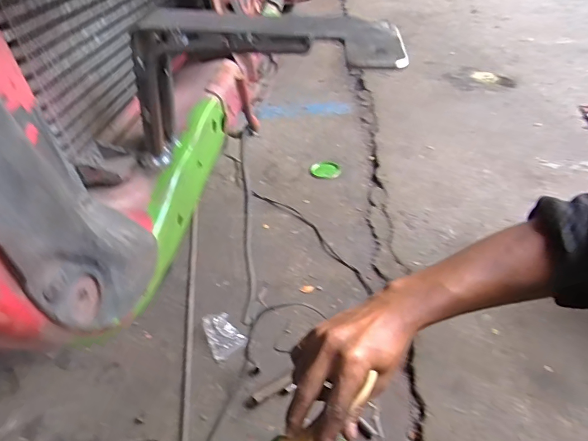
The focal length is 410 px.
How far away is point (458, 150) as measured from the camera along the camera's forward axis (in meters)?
1.397

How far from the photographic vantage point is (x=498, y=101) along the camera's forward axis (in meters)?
1.669

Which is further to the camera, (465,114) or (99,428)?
(465,114)

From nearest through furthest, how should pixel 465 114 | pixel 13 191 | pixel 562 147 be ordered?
1. pixel 13 191
2. pixel 562 147
3. pixel 465 114

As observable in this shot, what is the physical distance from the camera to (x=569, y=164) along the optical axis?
4.189 ft

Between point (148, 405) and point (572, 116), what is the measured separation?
5.225 ft

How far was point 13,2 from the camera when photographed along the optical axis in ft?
0.754

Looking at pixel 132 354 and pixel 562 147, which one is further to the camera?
pixel 562 147

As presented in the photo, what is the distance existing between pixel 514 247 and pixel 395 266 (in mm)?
647

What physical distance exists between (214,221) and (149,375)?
54.8cm

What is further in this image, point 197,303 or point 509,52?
point 509,52

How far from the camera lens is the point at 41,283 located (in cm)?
16.7

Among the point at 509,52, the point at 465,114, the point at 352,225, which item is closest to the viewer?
the point at 352,225

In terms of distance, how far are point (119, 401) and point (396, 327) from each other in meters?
0.682

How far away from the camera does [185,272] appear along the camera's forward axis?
1.060 meters

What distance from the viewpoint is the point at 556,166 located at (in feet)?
4.200

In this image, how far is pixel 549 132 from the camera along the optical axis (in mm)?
1415

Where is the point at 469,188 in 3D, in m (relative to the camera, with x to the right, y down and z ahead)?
(0.522, -0.094, 1.243)

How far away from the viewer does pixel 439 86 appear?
188.5cm

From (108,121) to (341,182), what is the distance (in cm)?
106.6

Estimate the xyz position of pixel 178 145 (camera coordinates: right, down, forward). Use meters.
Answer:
(-0.102, -0.066, 0.353)

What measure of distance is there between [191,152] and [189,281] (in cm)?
73.1

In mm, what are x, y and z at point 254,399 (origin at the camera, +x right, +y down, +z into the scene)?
(-76, 341, 770)
